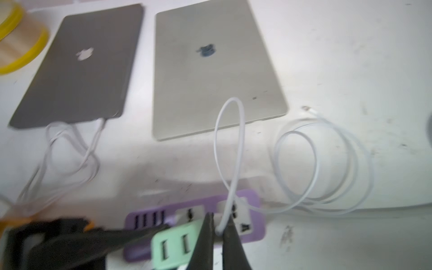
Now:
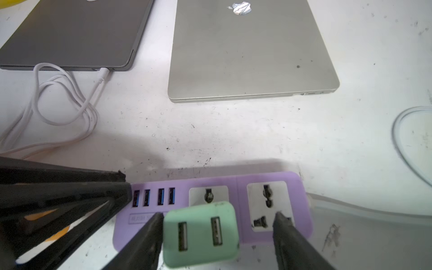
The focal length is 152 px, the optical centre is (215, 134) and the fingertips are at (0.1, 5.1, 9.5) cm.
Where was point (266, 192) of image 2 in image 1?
[233, 206]
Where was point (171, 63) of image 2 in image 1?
[153, 108]
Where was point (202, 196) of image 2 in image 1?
[185, 215]
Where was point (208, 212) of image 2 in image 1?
[181, 231]
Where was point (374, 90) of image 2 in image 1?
[319, 107]
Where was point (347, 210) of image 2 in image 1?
[298, 212]
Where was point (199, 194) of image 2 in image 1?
[182, 214]
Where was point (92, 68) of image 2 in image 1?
[90, 119]
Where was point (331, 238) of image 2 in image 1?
[286, 236]
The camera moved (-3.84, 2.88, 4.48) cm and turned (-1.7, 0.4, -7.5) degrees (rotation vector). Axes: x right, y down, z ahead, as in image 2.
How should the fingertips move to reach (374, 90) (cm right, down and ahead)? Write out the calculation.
Match in image 1: (319, 107)
Lens distortion: small
Corrected for the turn = (319, 107) rotated by (1.7, -0.4, 7.5) degrees = (321, 116)
Disparity in x = 321 - 374 = -53 px
Pixels from centre = 321 - 215 = 106 px
Depth = (focal length · move right - pixels from centre · move ahead) / disparity = (152 · (-3.84) - 106 · 4.48) / (-53) = (-583.68 - 474.88) / (-53) = -1058.56 / (-53) = 20.0 cm
Right of the camera ≈ 21.1 cm
Down from the camera ≈ -5.4 cm
From the fingertips = (right, down, depth) - fingertips = (21.1, -5.4, 20.0) - (0.1, 5.1, 9.5) = (21.0, -10.5, 10.5) cm
Would the fingertips close on that exact spot? no
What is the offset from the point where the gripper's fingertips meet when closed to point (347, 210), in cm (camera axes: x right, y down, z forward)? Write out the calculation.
Match in image 1: (298, 212)
Lens distortion: small
Corrected for the turn = (298, 212) rotated by (1.7, -0.4, 7.5) degrees = (285, 216)
Disparity in x = 285 - 347 = -62 px
Pixels from centre = 285 - 215 = 70 px
Depth = (focal length · move right - pixels from centre · move ahead) / disparity = (152 · (-3.84) - 70 · 4.48) / (-62) = (-583.68 - 313.6) / (-62) = -897.28 / (-62) = 14.5 cm
Right of the camera ≈ 12.6 cm
Down from the camera ≈ 6.8 cm
From the fingertips = (right, down, depth) - fingertips = (12.6, 6.8, 14.5) - (0.1, 5.1, 9.5) = (12.5, 1.7, 5.0) cm
Would the fingertips close on that exact spot? no
